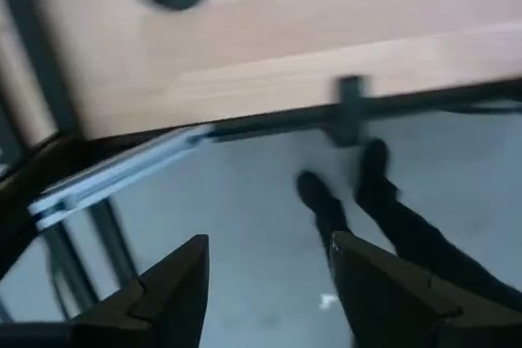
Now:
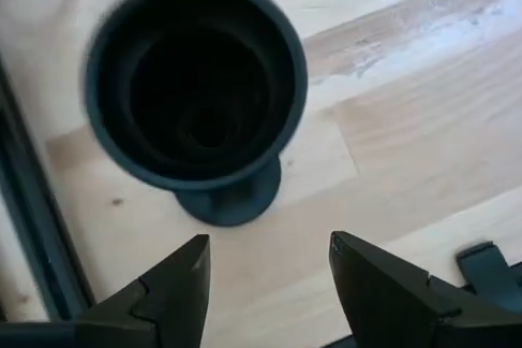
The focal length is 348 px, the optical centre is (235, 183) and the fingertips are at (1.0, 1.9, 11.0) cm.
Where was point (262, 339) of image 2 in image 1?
[179, 105]
